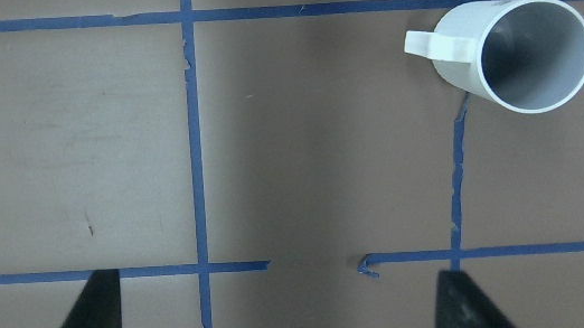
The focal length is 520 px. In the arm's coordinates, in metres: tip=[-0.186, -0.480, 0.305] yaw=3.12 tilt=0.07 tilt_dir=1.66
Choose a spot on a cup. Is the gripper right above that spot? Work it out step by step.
Cup: at (516, 53)
Spot straight below the gripper: (245, 101)
Gap right in the image ≈ 0.235 m
Gap up in the image ≈ 0.042 m
Image right, in the arm's axes = (cos(yaw), sin(yaw)) = (cos(3.12), sin(3.12)) = (-1.000, 0.022)
Image up, in the arm's axes = (-sin(yaw), cos(yaw)) = (-0.022, -1.000)
Move = gap right * image right + gap up * image up = 0.235 * (-1.000, 0.022) + 0.042 * (-0.022, -1.000) = (-0.236, -0.037) m
Goal = tip + move = (-0.186, -0.480) + (-0.236, -0.037) = (-0.422, -0.517) m
Distance to move = sqrt((-0.236)^2 + (-0.037)^2) = 0.239 m
Lined up (within 0.02 m)? 0.239 >= 0.02, so no
